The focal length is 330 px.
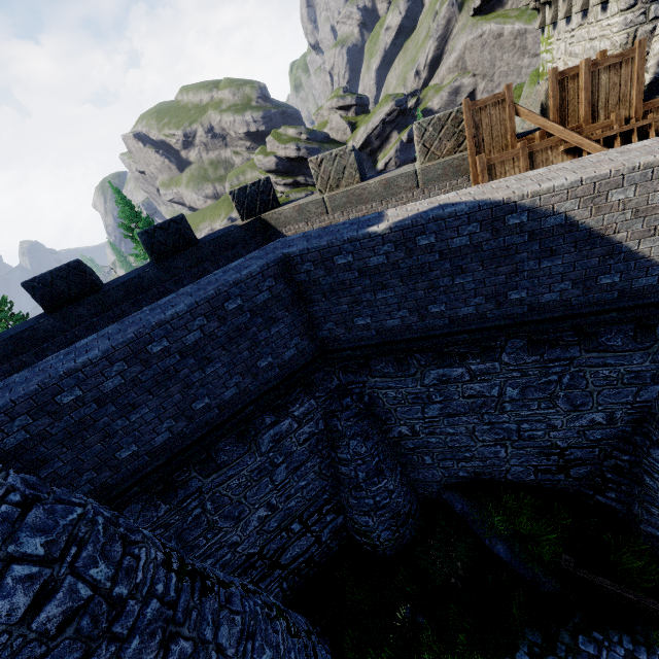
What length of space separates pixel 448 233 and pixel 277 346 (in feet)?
13.5

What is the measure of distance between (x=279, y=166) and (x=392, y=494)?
59.8 m

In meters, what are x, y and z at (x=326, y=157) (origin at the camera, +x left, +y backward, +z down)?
(0.07, -9.40, -4.92)

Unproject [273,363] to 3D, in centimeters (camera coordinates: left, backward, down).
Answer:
(125, -732, 77)

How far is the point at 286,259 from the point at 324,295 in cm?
108

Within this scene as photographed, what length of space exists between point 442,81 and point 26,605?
81.6 m

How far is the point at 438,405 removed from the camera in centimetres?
912

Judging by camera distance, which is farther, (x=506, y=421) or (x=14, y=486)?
(x=506, y=421)

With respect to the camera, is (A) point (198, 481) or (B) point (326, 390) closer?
(A) point (198, 481)

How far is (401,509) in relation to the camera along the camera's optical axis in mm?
10477

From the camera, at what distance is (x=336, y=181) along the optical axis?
975cm

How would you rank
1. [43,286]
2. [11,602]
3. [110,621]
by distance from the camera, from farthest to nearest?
[43,286]
[110,621]
[11,602]

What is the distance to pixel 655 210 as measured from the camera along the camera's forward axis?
5.18 metres

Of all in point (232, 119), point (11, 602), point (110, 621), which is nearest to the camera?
point (11, 602)

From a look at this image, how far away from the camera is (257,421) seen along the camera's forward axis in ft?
26.8

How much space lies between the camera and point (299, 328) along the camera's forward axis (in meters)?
7.40

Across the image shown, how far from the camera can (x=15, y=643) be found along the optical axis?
3.67 m

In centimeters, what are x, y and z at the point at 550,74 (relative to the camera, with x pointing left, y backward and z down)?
(-501, -747, -578)

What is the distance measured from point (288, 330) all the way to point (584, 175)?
229 inches

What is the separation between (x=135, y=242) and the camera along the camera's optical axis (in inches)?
1459

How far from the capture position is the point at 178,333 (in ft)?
19.7

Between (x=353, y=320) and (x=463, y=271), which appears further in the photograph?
(x=353, y=320)

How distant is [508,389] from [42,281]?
1191 centimetres
